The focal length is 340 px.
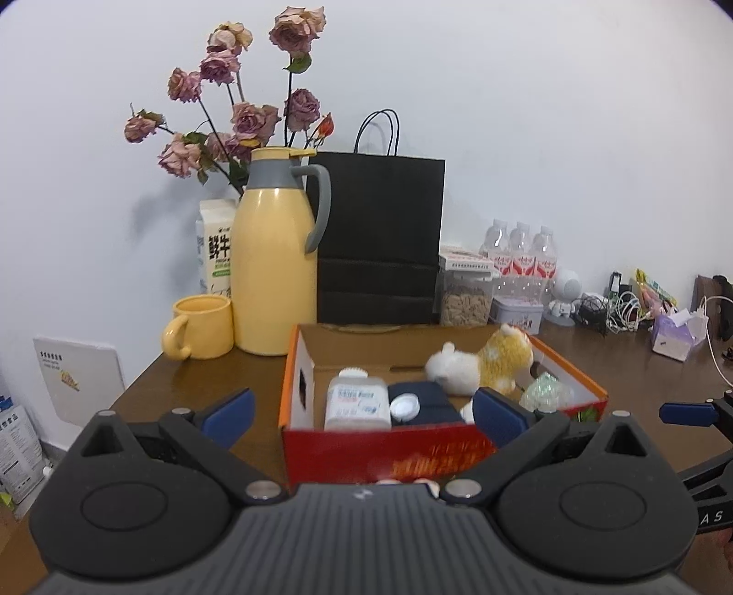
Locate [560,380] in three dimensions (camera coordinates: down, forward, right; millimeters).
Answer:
(93, 368, 243)

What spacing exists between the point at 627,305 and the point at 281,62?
102.5 cm

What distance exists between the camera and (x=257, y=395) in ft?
1.332

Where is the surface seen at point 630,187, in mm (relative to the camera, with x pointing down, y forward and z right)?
(-333, 703, 744)

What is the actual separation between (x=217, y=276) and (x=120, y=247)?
1.315ft

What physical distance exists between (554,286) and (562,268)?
0.052m

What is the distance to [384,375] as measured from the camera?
1.554 ft

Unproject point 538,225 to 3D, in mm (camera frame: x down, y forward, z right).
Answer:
(-194, 733, 419)

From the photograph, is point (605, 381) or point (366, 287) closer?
point (605, 381)

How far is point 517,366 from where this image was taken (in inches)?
14.79

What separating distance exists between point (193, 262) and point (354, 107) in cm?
50.2

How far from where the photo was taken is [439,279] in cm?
65.5

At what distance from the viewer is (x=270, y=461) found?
0.968ft

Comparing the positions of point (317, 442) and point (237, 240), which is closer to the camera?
point (317, 442)

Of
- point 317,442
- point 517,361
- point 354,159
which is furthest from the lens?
point 354,159

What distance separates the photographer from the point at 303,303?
1.690 feet

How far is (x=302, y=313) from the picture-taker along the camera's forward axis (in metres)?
0.517

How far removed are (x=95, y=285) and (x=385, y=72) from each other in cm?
90.5

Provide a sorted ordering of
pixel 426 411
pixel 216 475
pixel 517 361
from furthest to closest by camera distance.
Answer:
pixel 517 361
pixel 426 411
pixel 216 475

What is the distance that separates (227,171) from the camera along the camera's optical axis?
58.1 centimetres

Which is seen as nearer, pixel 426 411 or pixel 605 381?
pixel 426 411

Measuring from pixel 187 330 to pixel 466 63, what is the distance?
2.571 feet

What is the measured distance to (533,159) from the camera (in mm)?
685
